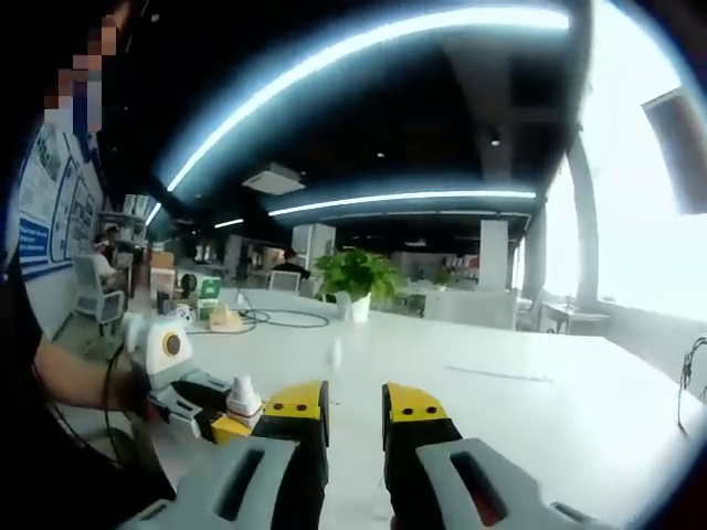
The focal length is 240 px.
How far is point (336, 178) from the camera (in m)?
3.774
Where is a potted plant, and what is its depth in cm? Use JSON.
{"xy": [357, 275], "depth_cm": 94.2}
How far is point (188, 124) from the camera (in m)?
1.984
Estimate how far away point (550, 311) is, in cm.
182.2
